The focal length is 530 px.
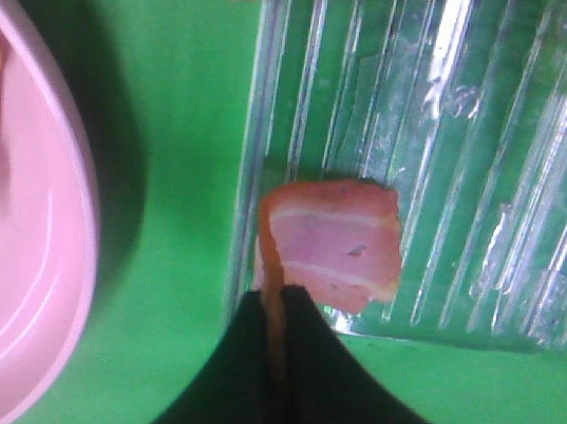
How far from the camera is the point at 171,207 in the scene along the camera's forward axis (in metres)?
0.181

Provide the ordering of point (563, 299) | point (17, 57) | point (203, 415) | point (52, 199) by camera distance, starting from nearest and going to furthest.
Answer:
1. point (203, 415)
2. point (17, 57)
3. point (52, 199)
4. point (563, 299)

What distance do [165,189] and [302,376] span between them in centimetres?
10.9

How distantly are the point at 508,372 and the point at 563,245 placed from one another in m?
0.062

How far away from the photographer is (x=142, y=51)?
157 millimetres

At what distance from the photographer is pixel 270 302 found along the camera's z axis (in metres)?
0.110

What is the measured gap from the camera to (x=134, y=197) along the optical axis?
17.8cm

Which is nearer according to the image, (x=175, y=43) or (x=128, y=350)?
(x=175, y=43)

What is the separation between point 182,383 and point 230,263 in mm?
60

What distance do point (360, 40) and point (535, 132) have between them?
0.220ft

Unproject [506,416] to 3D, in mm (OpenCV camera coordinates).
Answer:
(95, 87, 235)

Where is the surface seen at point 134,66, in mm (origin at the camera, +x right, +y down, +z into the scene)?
(-46, -44, 159)

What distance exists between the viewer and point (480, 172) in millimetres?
184

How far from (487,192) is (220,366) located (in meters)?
0.133

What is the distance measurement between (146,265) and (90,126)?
54 mm

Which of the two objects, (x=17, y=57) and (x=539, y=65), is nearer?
(x=17, y=57)

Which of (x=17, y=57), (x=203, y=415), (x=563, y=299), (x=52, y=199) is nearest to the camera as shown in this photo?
(x=203, y=415)

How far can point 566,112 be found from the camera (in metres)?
0.175

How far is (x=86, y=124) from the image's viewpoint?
0.165m

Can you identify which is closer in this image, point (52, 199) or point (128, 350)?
point (52, 199)

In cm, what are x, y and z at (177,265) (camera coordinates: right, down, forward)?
(-3.8, 1.9, 19.1)

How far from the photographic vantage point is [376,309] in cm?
20.1

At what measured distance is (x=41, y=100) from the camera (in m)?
0.149
